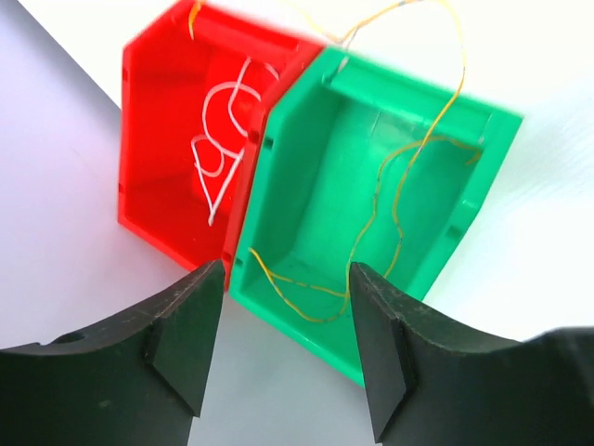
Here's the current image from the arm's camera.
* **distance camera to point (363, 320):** 5 in
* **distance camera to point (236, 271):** 10 in
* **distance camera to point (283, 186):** 10 in
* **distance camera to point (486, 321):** 10 in
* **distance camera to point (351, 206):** 11 in
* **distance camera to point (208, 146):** 13 in
